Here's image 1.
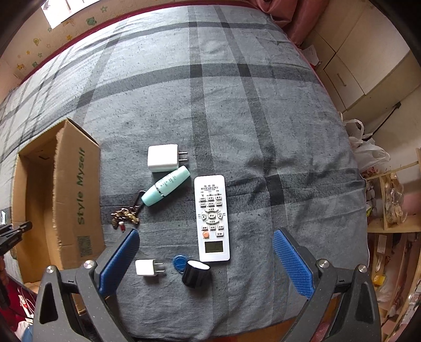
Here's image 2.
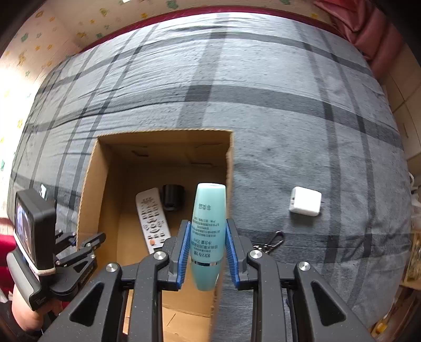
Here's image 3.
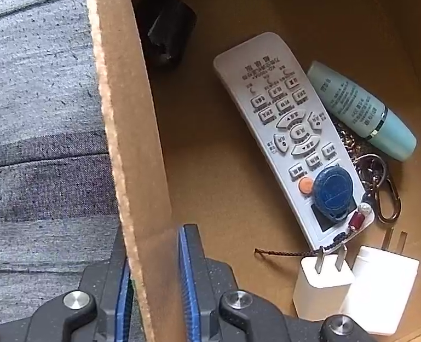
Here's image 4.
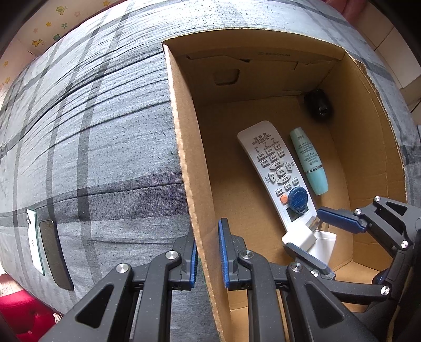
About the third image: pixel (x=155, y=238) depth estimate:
10.0 cm
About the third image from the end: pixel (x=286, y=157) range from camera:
26.8 cm
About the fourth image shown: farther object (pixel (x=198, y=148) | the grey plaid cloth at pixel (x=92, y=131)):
the grey plaid cloth at pixel (x=92, y=131)
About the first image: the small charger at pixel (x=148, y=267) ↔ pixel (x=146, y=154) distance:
19.3 cm
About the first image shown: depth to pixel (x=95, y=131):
28.1 cm
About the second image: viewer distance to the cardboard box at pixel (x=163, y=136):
20.1 cm
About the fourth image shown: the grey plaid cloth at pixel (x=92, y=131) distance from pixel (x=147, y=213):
17.6 cm
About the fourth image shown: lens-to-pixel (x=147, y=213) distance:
19.3 cm
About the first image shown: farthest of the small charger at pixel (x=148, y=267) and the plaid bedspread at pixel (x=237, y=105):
the plaid bedspread
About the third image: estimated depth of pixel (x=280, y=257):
19.7 cm
